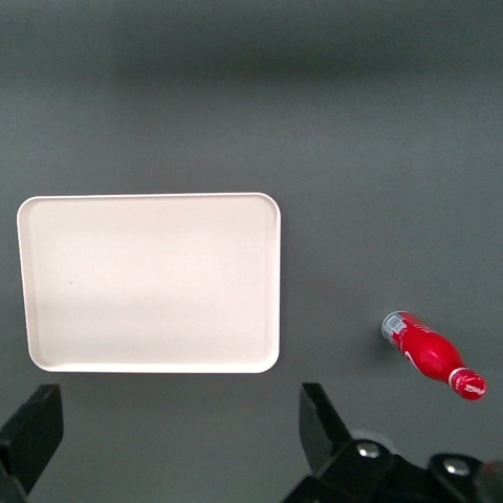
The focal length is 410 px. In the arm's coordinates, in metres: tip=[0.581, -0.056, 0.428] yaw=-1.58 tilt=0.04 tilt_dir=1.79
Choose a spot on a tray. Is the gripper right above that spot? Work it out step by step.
Tray: pixel (150, 284)
Where the gripper would land: (209, 247)
Gap right in the image ≈ -0.088 m
Gap up in the image ≈ -0.053 m
Image right, in the arm's axes = (cos(yaw), sin(yaw)) = (cos(-1.58), sin(-1.58)) = (-0.009, -1.000)
Image up, in the arm's axes = (-sin(yaw), cos(yaw)) = (1.000, -0.009)
Move = gap right · image right + gap up · image up = -0.088 · (-0.009, -1.000) + (-0.053) · (1.000, -0.009) = (-0.052, 0.088) m
Goal = tip + move = (0.581, -0.056) + (-0.052, 0.088) = (0.529, 0.032) m
Distance to move = √((-0.052)² + 0.088²) = 0.102 m
Lined up (within 0.02 m)? 0.102 ≥ 0.02, so no
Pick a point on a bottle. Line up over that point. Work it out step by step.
Bottle: pixel (433, 355)
Where the gripper would land: (209, 247)
Gap right in the image ≈ 0.260 m
Gap up in the image ≈ -0.114 m
Image right, in the arm's axes = (cos(yaw), sin(yaw)) = (cos(-1.58), sin(-1.58)) = (-0.009, -1.000)
Image up, in the arm's axes = (-sin(yaw), cos(yaw)) = (1.000, -0.009)
Move = gap right · image right + gap up · image up = 0.260 · (-0.009, -1.000) + (-0.114) · (1.000, -0.009) = (-0.116, -0.259) m
Goal = tip + move = (0.581, -0.056) + (-0.116, -0.259) = (0.465, -0.315) m
Distance to move = √((-0.116)² + (-0.259)²) = 0.284 m
Already lined up (within 0.02 m)? 0.284 ≥ 0.02, so no
